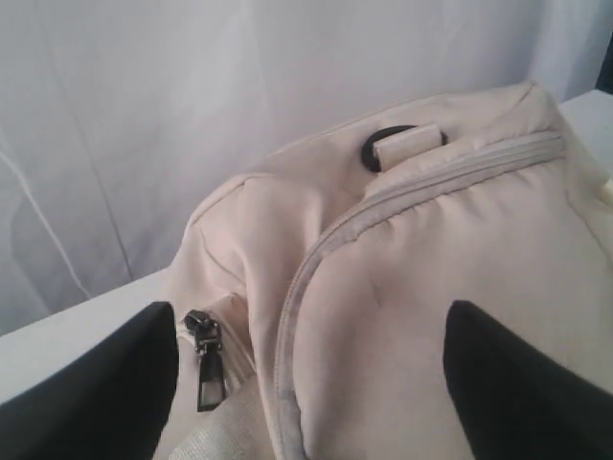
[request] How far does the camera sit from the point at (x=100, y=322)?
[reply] About 0.364 meters.
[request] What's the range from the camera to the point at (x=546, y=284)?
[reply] About 0.206 meters.
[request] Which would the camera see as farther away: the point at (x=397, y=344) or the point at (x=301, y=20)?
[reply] The point at (x=301, y=20).
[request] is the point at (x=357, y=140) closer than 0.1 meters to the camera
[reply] No.
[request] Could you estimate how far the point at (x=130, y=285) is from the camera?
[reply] About 0.397 meters.
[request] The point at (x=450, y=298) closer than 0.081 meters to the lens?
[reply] No.
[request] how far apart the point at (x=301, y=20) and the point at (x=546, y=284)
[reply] About 0.328 meters.
